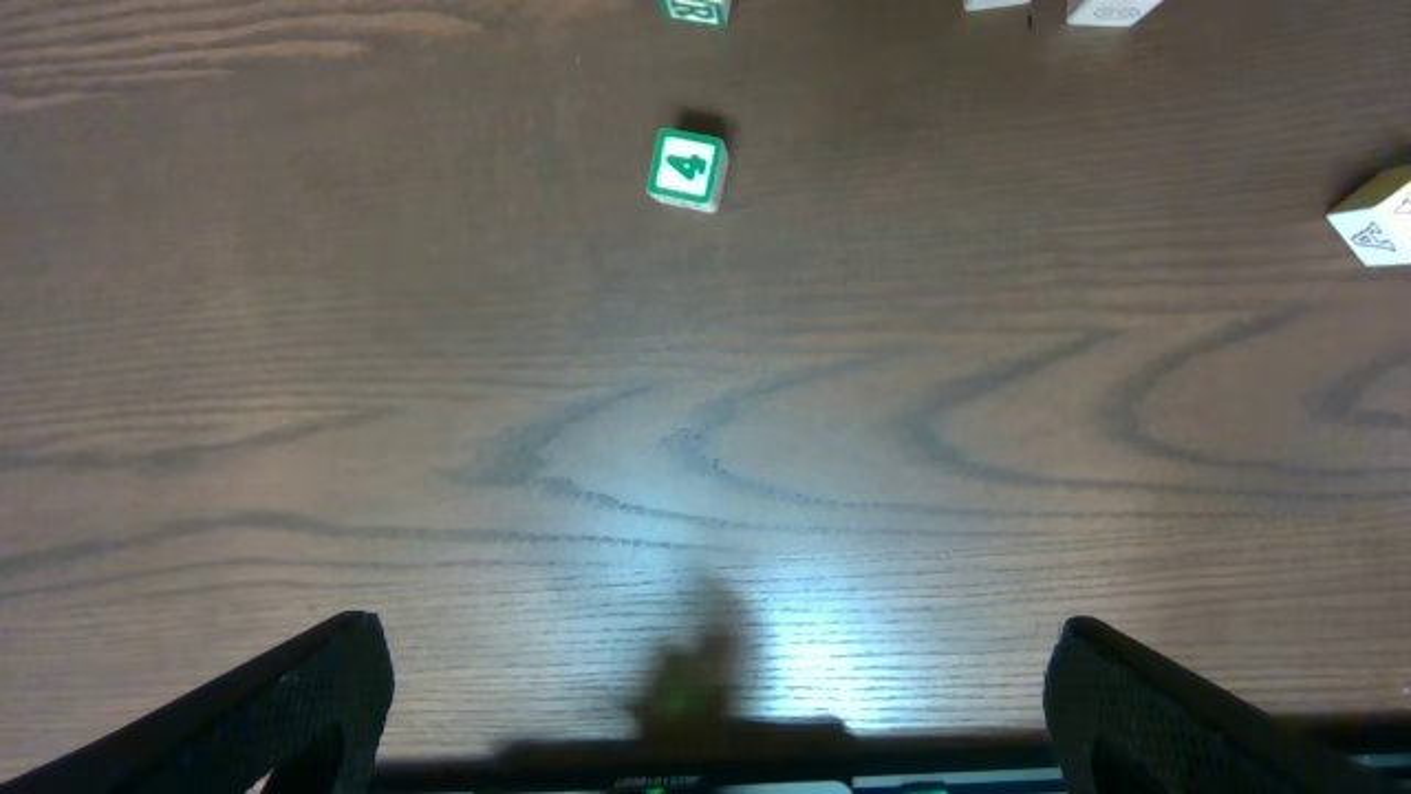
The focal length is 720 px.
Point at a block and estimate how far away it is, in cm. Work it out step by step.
Pixel: (1370, 219)
Opposite edges: (1369, 184), (1369, 265)
Size in the image = 265 - 184 = 81 px
True size ≈ 3.5 cm
Depth = focal length · true size / size in the image = 720 · 3.5 / 81 = 31.1 cm
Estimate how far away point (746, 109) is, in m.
0.340
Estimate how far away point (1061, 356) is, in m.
0.339
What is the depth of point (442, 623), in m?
0.391
